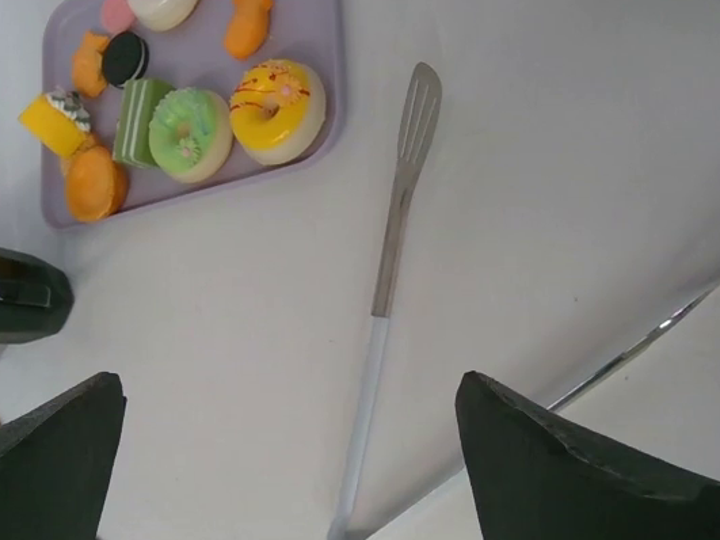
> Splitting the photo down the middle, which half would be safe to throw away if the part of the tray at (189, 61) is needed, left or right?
right
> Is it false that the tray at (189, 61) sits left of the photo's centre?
no
